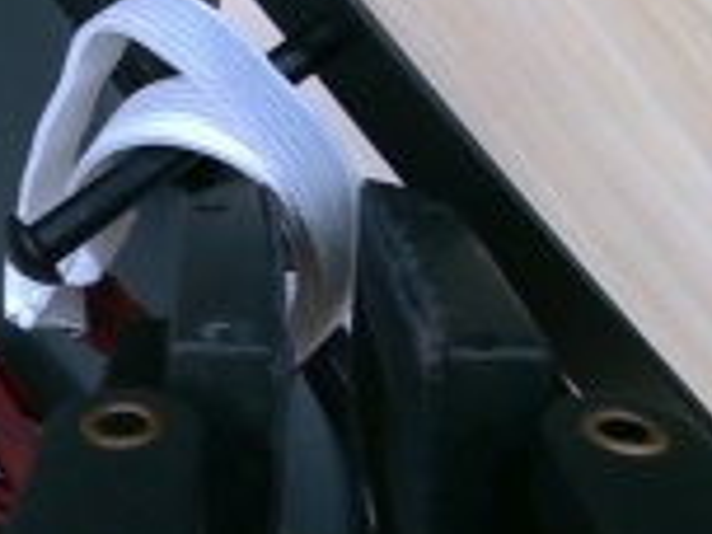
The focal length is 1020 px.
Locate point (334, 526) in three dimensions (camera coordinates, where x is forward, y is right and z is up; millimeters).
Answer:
(282, -7, -70)

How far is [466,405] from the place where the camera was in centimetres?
7.3

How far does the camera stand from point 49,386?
27.2 cm

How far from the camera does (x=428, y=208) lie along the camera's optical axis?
94 mm

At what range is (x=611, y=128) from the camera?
324mm

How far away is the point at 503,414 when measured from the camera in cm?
7.4

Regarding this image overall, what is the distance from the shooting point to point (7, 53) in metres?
0.29

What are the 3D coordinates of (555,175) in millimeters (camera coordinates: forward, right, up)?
(318, 59, 28)

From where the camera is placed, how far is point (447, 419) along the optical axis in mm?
73

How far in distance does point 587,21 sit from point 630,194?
0.06 meters

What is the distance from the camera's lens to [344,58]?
4.36 inches

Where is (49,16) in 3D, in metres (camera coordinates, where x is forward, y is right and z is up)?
(0.290, -0.091, 0.075)

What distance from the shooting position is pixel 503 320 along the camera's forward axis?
76mm
